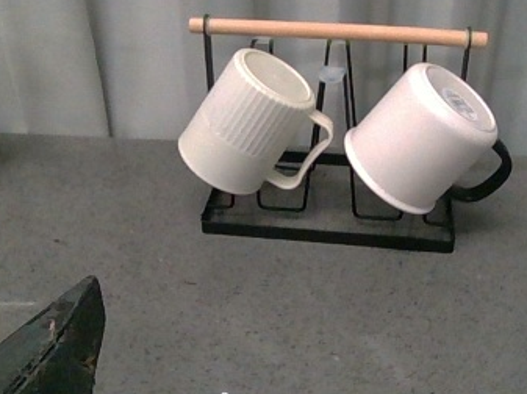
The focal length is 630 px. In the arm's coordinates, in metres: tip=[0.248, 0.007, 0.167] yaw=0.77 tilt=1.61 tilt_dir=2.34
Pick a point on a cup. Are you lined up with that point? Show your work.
Cup: at (235, 141)
Going straight down, the gripper lands: below the image
Error right in the image ≈ -0.063 m
Error up in the image ≈ 0.358 m
Image right, in the arm's axes = (cos(yaw), sin(yaw)) = (cos(0.77), sin(0.77)) = (0.718, 0.696)
Image up, in the arm's axes = (-sin(yaw), cos(yaw)) = (-0.696, 0.718)
Move = error right × image right + error up × image up = -0.063 × (0.718, 0.696) + 0.358 × (-0.696, 0.718) = (-0.294, 0.213) m
Goal = tip + move = (0.248, 0.007) + (-0.294, 0.213) = (-0.046, 0.220) m
Length of the move = √((-0.294)² + 0.213²) = 0.363 m
Lined up (within 0.02 m)? 0.363 ≥ 0.02, so no
